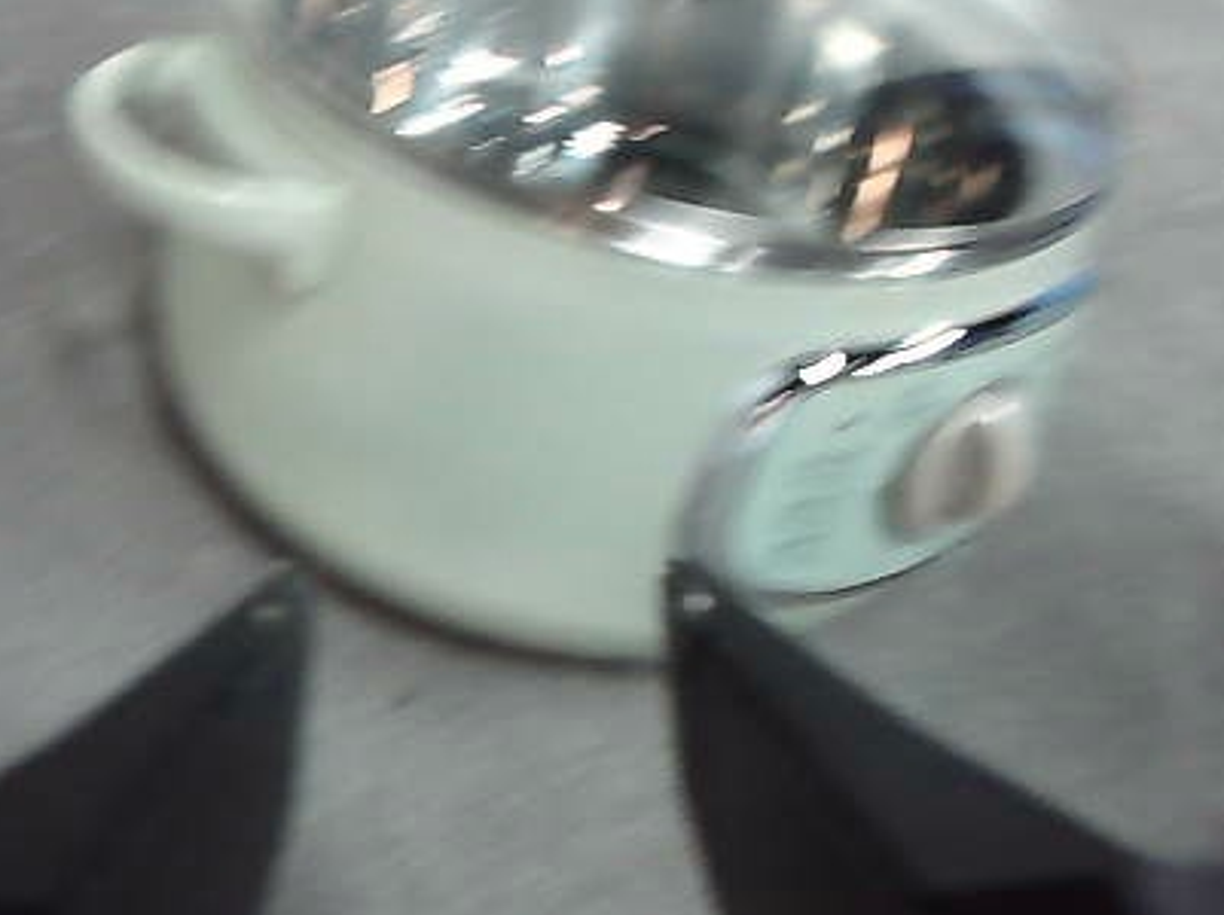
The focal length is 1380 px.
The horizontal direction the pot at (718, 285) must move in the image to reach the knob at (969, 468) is right.
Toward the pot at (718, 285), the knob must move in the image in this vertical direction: up.
